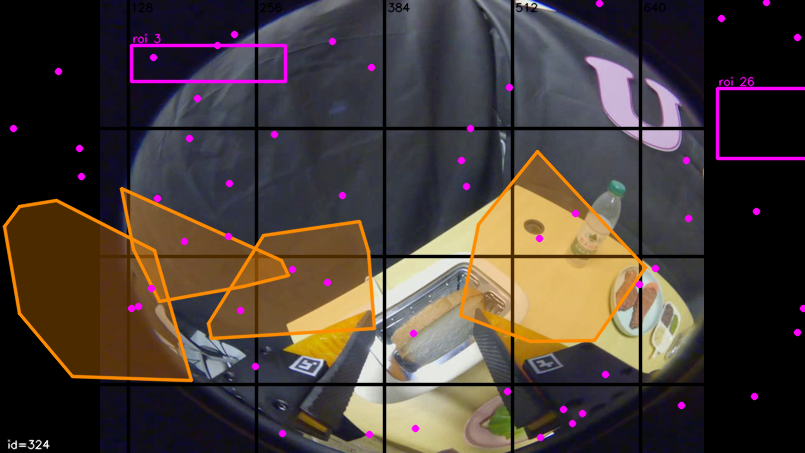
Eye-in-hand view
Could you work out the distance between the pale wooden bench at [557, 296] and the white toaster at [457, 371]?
0.301 metres

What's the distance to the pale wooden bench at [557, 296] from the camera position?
0.291 metres

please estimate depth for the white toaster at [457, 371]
0.128 metres

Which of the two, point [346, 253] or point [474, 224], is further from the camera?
point [346, 253]

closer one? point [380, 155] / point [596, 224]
point [596, 224]

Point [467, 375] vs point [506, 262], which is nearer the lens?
point [467, 375]

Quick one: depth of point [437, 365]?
0.136 metres

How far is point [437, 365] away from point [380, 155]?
0.531 metres

